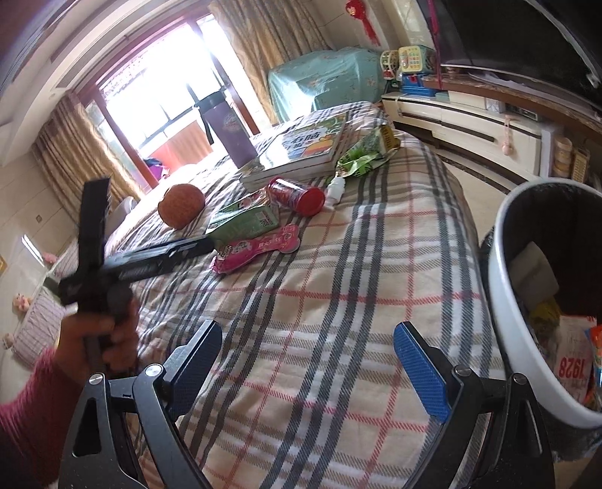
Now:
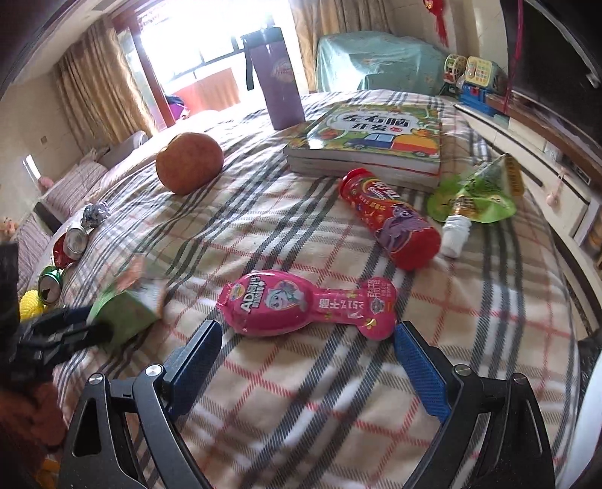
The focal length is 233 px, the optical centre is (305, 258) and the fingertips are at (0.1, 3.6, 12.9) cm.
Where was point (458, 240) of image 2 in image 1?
[336, 192]
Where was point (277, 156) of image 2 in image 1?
[239, 185]
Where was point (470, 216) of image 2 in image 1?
[343, 175]
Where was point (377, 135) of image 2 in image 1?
[295, 151]
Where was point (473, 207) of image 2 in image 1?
[343, 169]
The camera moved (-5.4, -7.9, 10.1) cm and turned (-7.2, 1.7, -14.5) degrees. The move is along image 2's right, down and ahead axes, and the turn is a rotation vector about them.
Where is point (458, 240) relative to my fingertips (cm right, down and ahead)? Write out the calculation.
In image 1: (336, 192)
Lens distortion: too large to triangulate
Depth by eye: about 12.9 cm
Right of the camera: about 10.1 cm
Down from the camera: about -1.2 cm
From the fingertips = (right, down, depth) - fingertips = (10.1, -1.2, 12.9) - (0.1, 3.6, 12.9) = (10.0, -4.8, 0.0) cm
Between the fingers? no
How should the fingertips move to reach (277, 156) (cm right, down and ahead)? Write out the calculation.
In image 1: (239, 185)
Lens distortion: too large to triangulate
Depth by eye: about 26.7 cm
Right of the camera: about -3.5 cm
Down from the camera: about -12.6 cm
From the fingertips = (right, down, depth) - fingertips = (-3.5, -12.6, 26.7) - (0.1, 3.6, 12.9) = (-3.6, -16.2, 13.8) cm
Between the fingers? no
